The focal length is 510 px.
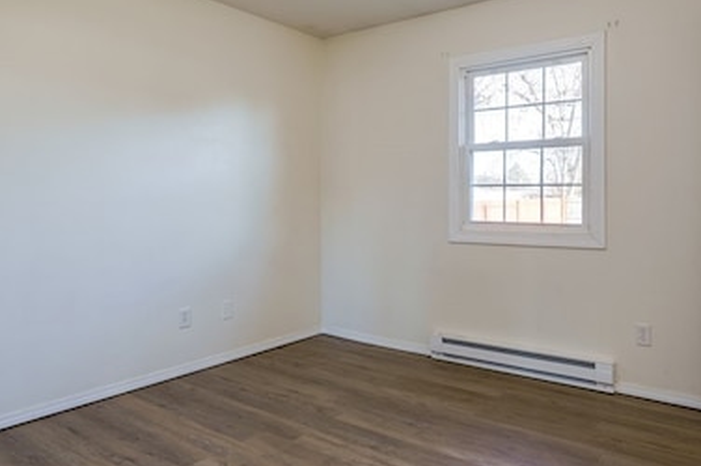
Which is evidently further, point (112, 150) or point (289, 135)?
point (289, 135)

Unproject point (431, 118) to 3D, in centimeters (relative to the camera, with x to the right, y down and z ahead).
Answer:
(64, -90, 388)

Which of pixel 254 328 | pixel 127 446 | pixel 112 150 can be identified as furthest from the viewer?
pixel 254 328

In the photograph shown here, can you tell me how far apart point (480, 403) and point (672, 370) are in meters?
1.14

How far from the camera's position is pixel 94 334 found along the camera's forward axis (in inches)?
130

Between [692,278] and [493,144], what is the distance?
1.55 metres

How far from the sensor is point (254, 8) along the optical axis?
3.87m

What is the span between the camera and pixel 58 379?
124 inches

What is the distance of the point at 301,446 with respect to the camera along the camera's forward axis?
260 cm

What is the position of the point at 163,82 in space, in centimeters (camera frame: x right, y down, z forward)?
(-123, -102, 351)

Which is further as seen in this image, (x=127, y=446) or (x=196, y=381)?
(x=196, y=381)

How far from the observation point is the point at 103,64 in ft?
10.6

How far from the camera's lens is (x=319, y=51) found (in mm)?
4582

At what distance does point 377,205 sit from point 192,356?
178cm

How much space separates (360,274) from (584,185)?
6.57 feet

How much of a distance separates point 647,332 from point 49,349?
345cm

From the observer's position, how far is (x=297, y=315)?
452 centimetres

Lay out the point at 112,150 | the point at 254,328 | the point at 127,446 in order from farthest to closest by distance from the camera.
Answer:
the point at 254,328, the point at 112,150, the point at 127,446

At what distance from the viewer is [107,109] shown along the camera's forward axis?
128 inches

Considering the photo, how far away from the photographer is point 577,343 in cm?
324

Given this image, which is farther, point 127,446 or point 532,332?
point 532,332

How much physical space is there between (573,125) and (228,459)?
2.77 meters

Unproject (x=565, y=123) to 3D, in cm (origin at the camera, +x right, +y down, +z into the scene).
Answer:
(145, -74, 327)
